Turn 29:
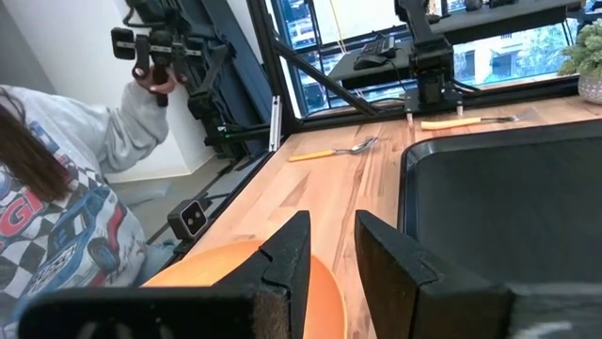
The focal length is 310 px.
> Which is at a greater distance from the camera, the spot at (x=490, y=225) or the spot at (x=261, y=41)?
The spot at (x=261, y=41).
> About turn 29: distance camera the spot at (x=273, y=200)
52.8 cm.
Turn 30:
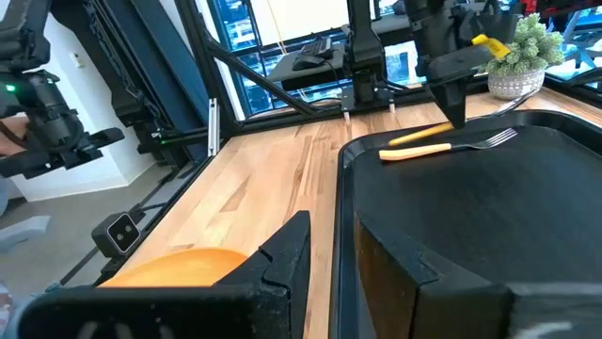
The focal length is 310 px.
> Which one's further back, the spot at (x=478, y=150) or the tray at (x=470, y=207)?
The spot at (x=478, y=150).
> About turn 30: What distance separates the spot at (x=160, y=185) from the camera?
285.3 cm.
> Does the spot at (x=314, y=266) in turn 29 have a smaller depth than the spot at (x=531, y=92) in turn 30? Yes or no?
Yes.
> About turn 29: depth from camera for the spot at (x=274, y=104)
80.0 cm.
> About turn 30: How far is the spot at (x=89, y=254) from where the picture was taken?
207.4 cm.
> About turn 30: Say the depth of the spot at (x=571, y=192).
34.3 cm.
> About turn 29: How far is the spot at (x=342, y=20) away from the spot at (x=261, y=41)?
276.3 cm.
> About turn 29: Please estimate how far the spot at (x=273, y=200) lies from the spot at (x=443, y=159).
29.2 cm.
